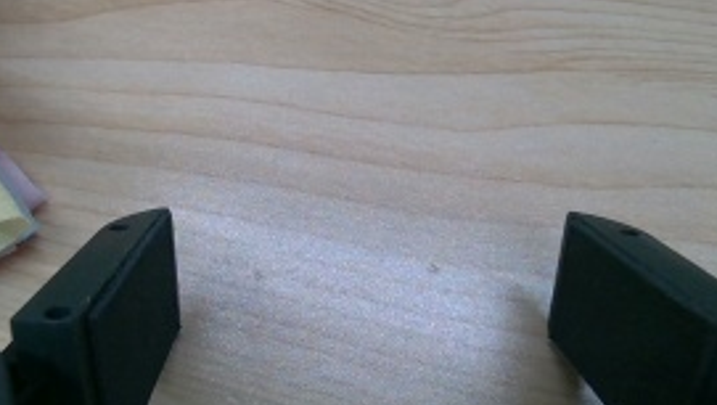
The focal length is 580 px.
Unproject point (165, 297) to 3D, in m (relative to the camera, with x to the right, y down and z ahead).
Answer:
(-0.029, 0.014, 0.084)

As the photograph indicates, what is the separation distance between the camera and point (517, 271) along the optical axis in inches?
4.36

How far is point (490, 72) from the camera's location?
0.137 metres

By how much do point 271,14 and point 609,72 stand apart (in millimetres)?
81

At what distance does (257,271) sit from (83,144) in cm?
4.9

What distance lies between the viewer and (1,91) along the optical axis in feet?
0.411

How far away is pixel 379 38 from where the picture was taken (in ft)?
0.460

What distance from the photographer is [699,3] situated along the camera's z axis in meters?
0.153

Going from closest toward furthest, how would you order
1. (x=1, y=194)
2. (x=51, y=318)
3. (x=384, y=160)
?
(x=51, y=318)
(x=1, y=194)
(x=384, y=160)

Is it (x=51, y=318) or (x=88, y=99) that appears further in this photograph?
(x=88, y=99)

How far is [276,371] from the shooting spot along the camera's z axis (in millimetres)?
98

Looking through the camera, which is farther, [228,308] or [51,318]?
[228,308]

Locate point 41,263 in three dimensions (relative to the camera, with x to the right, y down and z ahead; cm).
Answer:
(-6.0, 1.2, 10.5)

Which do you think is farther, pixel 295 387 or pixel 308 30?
pixel 308 30

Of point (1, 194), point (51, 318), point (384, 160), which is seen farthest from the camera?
point (384, 160)

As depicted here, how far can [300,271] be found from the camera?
0.353ft

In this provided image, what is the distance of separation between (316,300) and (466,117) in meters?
0.054

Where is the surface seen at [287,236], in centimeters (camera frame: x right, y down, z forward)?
(-1.4, 0.7, 11.1)

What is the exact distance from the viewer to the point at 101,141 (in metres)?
0.120

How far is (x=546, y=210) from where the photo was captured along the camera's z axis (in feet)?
0.387

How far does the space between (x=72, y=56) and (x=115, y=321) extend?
0.305ft

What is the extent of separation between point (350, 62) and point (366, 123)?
0.72 inches

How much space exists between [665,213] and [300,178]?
74mm
